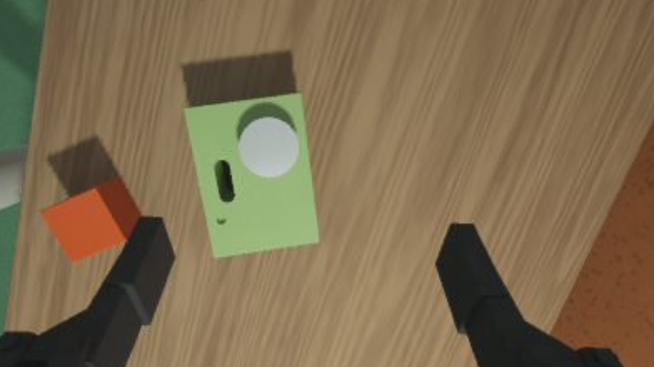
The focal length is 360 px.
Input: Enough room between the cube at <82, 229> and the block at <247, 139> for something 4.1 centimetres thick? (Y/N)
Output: Y
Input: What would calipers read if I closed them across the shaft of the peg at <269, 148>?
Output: 4.5 centimetres
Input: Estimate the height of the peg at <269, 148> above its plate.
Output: 1.3 centimetres
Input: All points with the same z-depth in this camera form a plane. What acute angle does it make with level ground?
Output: 15 degrees
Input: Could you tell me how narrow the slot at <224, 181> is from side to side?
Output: 1.3 centimetres
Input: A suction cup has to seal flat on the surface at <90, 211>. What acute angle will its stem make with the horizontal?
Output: 90 degrees
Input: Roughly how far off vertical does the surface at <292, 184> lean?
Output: 90 degrees
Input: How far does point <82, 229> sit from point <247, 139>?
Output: 15.0 centimetres
